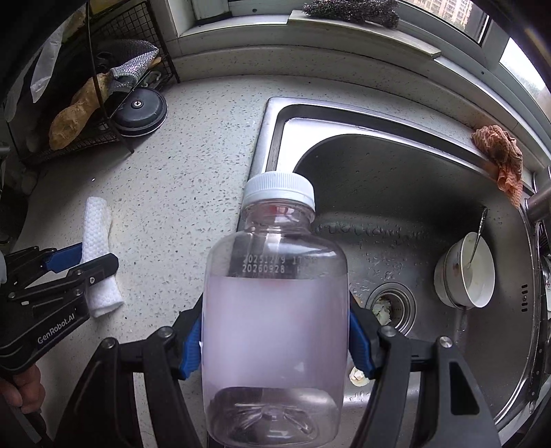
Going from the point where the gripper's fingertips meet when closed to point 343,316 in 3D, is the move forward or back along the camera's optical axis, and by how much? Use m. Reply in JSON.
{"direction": "back", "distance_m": 0.053}

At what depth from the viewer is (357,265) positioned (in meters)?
0.33

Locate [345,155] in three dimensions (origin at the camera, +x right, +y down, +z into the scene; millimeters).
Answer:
(74, -87, 209)

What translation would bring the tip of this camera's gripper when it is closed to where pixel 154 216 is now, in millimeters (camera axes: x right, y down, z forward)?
(-105, -52, 25)

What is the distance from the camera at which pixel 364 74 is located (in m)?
0.19

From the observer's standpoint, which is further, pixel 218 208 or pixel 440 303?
pixel 440 303

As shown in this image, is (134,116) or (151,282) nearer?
(151,282)

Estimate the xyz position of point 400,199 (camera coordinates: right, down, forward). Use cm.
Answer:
(18.4, -5.4, 27.4)

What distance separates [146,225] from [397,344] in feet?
0.61

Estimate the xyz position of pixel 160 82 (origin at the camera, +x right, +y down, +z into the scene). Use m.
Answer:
(-0.163, -0.213, 0.201)

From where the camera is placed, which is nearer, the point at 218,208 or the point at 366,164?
the point at 218,208

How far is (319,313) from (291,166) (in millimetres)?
133

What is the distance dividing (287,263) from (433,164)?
0.24 meters

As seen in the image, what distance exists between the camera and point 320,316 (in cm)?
7.1

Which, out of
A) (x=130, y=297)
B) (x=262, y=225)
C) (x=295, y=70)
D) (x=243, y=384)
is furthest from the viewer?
(x=295, y=70)

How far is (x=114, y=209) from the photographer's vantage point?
6.26 inches

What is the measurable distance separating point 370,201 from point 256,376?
0.29 metres

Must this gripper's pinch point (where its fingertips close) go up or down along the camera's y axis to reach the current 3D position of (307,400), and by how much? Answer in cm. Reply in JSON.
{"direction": "down", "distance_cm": 2.6}

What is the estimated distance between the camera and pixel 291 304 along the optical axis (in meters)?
0.07

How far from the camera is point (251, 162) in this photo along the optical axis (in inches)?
6.61

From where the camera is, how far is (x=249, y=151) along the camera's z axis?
0.17 meters

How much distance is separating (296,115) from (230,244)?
0.17 m

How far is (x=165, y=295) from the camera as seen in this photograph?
133 millimetres

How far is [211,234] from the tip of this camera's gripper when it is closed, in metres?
0.06

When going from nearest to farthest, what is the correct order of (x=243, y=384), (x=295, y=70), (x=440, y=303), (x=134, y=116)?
(x=243, y=384)
(x=134, y=116)
(x=295, y=70)
(x=440, y=303)

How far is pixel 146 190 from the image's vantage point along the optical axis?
0.537 ft

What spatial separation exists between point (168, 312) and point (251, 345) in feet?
0.31
